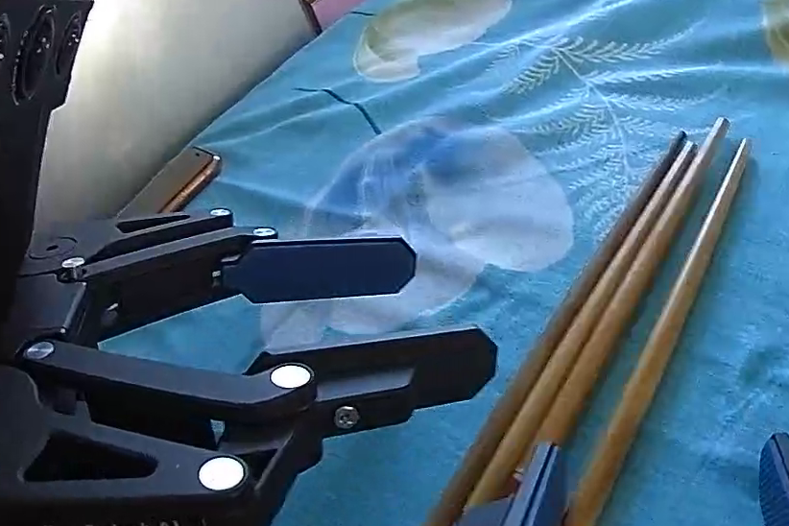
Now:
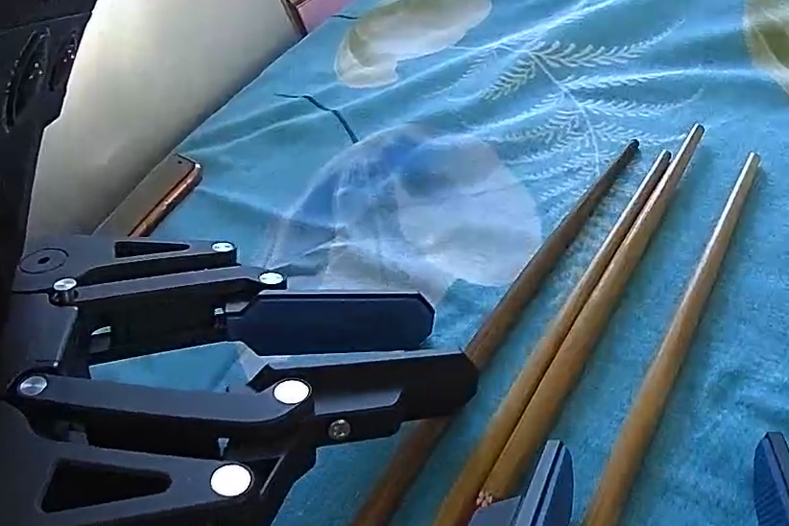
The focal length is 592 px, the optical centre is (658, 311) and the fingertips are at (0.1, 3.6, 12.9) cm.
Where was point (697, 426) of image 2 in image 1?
[731, 405]
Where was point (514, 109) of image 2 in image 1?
[539, 103]
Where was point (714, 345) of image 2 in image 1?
[745, 327]
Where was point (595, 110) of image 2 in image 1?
[620, 104]
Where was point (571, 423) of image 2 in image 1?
[604, 404]
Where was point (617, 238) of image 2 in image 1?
[647, 226]
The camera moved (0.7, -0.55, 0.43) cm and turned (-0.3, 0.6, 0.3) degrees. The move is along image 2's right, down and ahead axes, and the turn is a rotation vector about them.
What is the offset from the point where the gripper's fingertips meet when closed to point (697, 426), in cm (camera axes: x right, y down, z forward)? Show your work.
Same point in image 1: (731, 405)
Lens distortion: small
Corrected for the turn = (731, 405) rotated by (0.3, -0.6, -0.3) degrees = (725, 401)
Shift in x = 725 − 697 = 28 px
Pixels from centre = 725 − 658 = 67 px
Depth = (focal length × move right − pixels from centre × move ahead) / shift = (592 × 0.7 − 67 × 0.43) / 28 = (414.4 − 28.81) / 28 = 385.59 / 28 = 13.8 cm
Right of the camera = (x − centre x) × depth / focal length = (697 − 658) × 13.8 / 592 = 0.9 cm
Down from the camera = (y − centre y) × depth / focal length = (426 − 311) × 13.8 / 592 = 2.7 cm
From the fingertips = (right, down, depth) − fingertips = (0.9, 2.7, 13.8) − (0.1, 3.6, 12.9) = (0.8, -0.9, 0.9) cm
If I closed now, would that point be between the fingertips? maybe
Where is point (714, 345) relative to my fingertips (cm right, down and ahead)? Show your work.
Same point in image 1: (745, 327)
Lens distortion: small
Corrected for the turn = (745, 327) rotated by (0.3, -0.6, -0.3) degrees = (739, 323)
Shift in x = 739 − 714 = 25 px
Pixels from centre = 739 − 658 = 81 px
Depth = (focal length × move right − pixels from centre × move ahead) / shift = (592 × 0.7 − 81 × 0.43) / 25 = (414.4 − 34.83) / 25 = 379.57 / 25 = 15.2 cm
Right of the camera = (x − centre x) × depth / focal length = (714 − 658) × 15.2 / 592 = 1.4 cm
Down from the camera = (y − centre y) × depth / focal length = (345 − 311) × 15.2 / 592 = 0.9 cm
From the fingertips = (right, down, depth) − fingertips = (1.4, 0.9, 15.2) − (0.1, 3.6, 12.9) = (1.3, -2.7, 2.3) cm
If I closed now, would that point be between the fingertips? no
